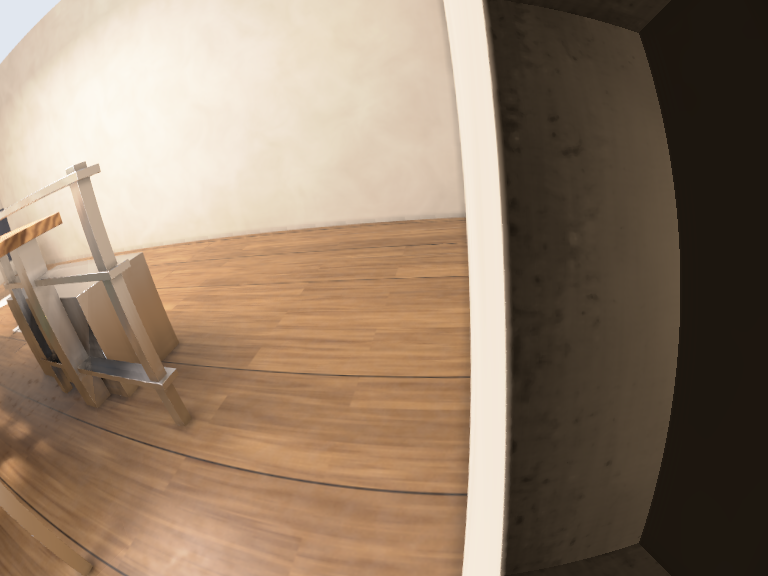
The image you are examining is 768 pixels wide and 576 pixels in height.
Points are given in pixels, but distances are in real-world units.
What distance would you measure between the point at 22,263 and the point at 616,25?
4.941ft

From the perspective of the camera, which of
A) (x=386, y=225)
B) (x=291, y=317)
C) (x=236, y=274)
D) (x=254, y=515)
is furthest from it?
(x=386, y=225)

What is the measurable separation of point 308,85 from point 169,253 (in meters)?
1.784

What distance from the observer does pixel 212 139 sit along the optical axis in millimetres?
2549

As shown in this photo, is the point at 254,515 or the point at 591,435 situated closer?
the point at 591,435

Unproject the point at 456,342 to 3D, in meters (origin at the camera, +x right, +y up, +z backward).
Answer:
(0.253, -0.190, -1.292)

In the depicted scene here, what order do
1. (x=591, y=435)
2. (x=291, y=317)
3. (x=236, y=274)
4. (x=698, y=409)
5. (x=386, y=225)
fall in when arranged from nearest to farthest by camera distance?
(x=698, y=409), (x=591, y=435), (x=291, y=317), (x=236, y=274), (x=386, y=225)

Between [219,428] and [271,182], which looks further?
[271,182]

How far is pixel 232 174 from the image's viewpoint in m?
2.664

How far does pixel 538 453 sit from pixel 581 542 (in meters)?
0.148

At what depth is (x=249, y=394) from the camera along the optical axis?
1175 millimetres

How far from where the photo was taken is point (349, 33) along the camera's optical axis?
204.6cm

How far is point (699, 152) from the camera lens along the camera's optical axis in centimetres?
6.6

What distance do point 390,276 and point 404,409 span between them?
2.917 feet

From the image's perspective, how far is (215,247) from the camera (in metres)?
2.731

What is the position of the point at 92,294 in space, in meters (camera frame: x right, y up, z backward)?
(-1.037, -0.023, -1.064)

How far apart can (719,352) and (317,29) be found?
268.2 cm

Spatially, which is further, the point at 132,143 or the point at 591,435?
the point at 132,143

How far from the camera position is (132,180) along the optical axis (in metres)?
2.844

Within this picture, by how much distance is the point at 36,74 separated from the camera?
95.05 inches

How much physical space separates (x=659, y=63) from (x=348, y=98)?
2509mm

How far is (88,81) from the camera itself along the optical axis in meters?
2.417

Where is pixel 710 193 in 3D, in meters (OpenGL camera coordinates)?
(0.077, 0.022, -0.064)
